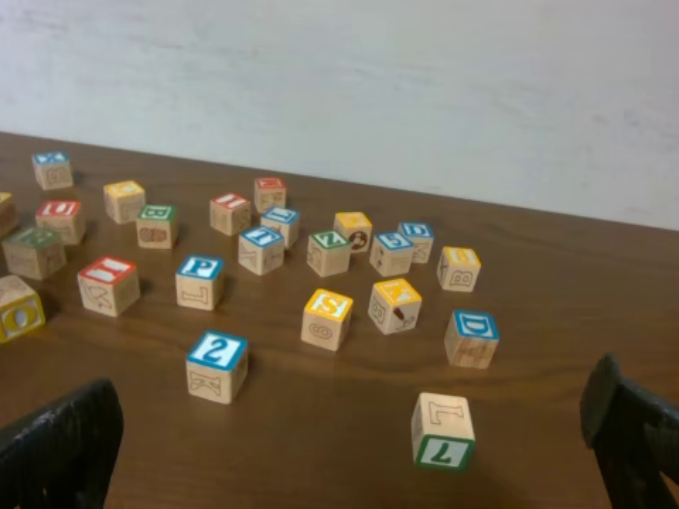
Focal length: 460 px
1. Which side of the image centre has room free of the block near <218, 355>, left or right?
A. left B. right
B.
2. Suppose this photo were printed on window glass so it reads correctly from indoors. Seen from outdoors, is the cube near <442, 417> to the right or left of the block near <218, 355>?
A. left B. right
A.
